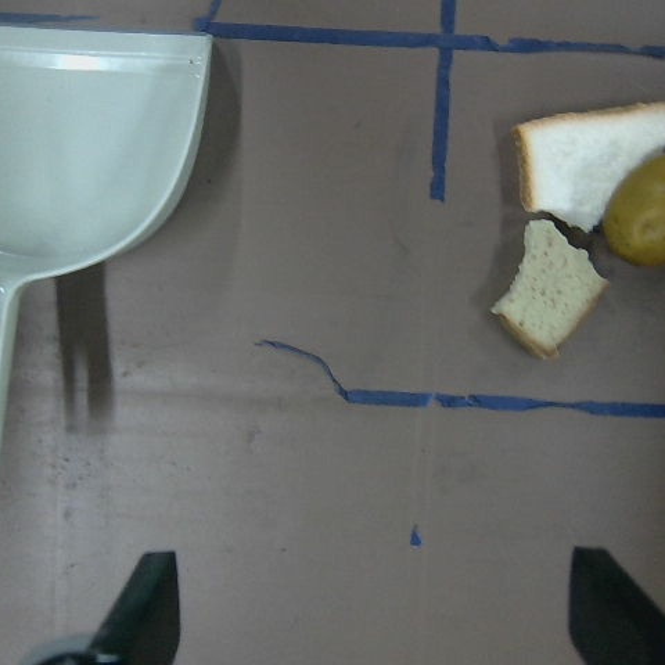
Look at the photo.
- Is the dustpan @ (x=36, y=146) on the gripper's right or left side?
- left
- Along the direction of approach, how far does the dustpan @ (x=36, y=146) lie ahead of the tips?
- 286 mm
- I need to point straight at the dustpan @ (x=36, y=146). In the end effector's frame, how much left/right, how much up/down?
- left 204 mm / up 151 mm
